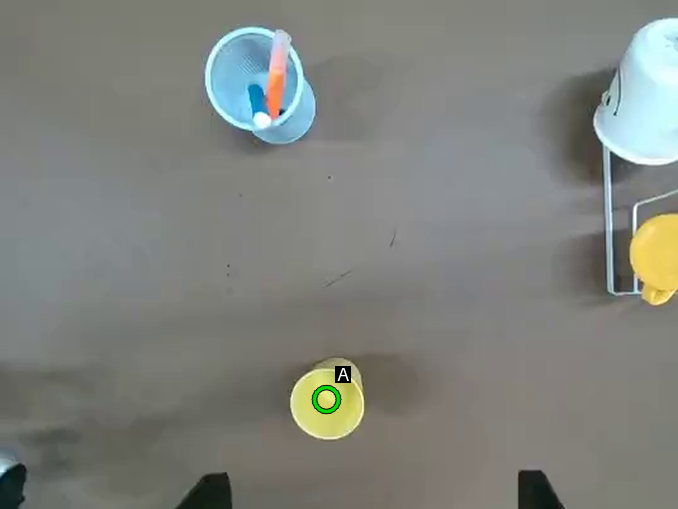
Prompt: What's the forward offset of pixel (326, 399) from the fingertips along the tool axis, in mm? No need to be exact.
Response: Still 402 millimeters.

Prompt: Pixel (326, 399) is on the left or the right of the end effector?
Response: Pixel (326, 399)? left.

